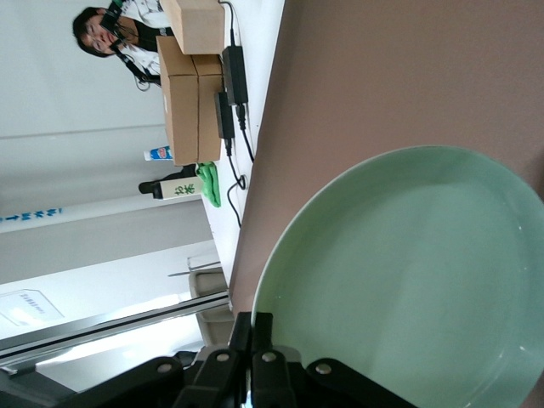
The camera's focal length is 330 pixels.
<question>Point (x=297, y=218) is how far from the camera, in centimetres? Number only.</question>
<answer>14.4</answer>
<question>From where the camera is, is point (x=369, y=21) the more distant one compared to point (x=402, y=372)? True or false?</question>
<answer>true</answer>
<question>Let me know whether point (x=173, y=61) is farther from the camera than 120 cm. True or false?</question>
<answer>false</answer>
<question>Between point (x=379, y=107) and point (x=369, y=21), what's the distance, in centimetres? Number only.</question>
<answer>7.3</answer>
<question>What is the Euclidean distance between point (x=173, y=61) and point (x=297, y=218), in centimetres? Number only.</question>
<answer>68.9</answer>
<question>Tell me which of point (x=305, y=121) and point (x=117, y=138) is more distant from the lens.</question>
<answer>point (x=117, y=138)</answer>
